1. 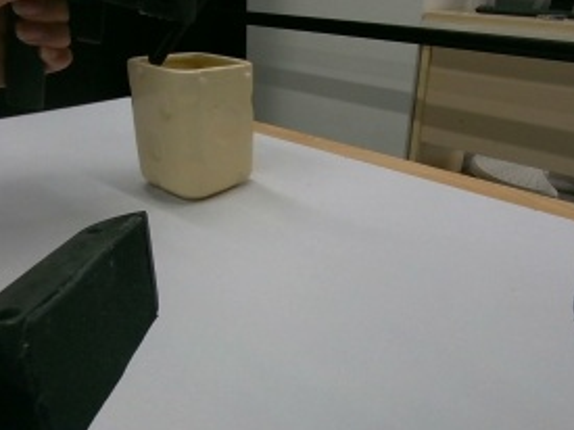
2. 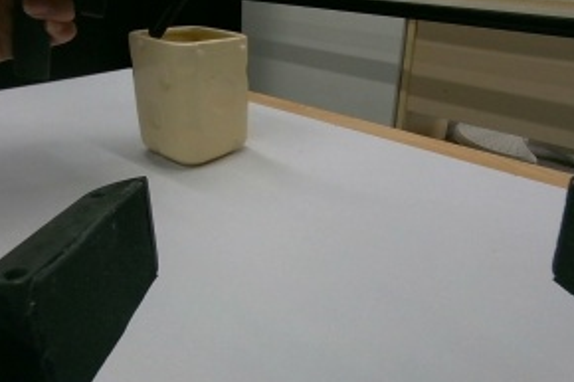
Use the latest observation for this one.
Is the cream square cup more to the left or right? Left
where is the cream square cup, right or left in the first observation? Left
